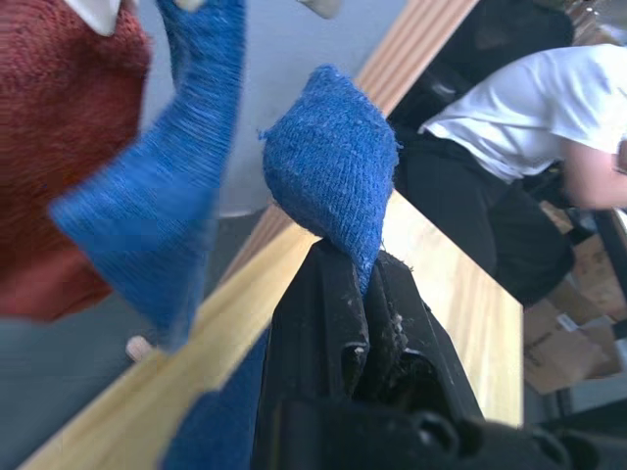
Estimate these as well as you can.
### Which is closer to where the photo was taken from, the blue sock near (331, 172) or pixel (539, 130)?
blue sock near (331, 172)

